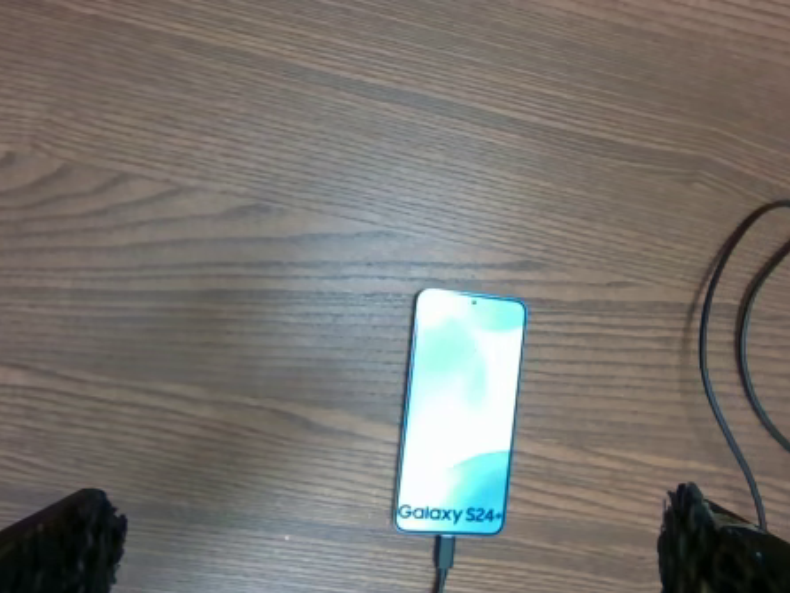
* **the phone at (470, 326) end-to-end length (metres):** 0.159
